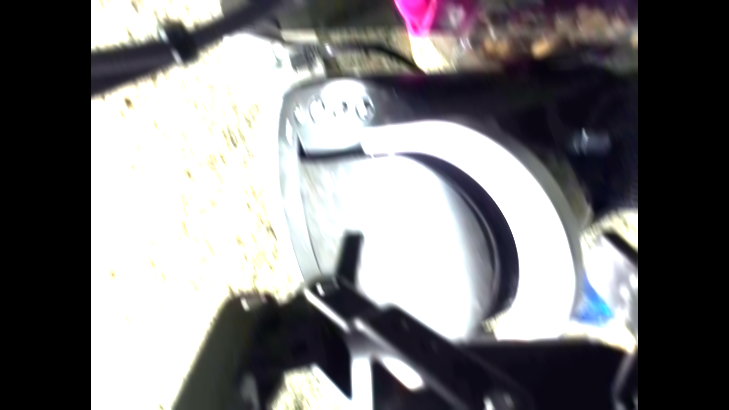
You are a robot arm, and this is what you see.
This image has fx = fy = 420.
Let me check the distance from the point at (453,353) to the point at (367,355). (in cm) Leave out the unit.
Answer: 2.1
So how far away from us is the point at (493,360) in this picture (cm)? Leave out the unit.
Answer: 8.5
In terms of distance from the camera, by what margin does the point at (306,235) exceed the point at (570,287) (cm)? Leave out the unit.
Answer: 15.2
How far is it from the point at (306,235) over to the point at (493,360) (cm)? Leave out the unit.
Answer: 23.5
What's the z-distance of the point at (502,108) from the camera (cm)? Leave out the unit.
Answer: 28.3
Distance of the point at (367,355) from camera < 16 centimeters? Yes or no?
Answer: Yes.
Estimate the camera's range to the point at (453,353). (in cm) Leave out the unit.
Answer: 8.1
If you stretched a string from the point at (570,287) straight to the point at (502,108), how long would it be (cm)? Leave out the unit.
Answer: 16.0
